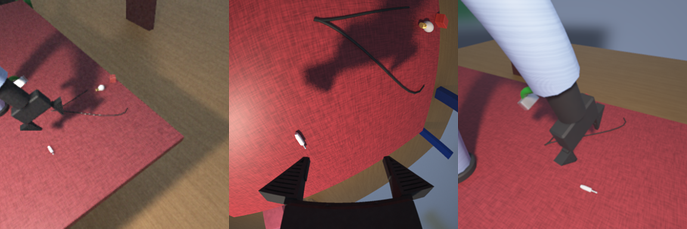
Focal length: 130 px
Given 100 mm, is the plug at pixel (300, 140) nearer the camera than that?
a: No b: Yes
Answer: a
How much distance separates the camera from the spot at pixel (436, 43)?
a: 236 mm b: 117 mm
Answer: a
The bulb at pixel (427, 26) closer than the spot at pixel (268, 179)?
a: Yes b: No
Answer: a
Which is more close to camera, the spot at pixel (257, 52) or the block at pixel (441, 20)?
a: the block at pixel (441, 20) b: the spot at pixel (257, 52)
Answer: b
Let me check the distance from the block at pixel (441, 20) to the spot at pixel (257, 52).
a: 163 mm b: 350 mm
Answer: b
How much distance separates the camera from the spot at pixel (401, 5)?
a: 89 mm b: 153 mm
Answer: b
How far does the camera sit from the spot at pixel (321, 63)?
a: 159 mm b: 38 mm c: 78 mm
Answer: a
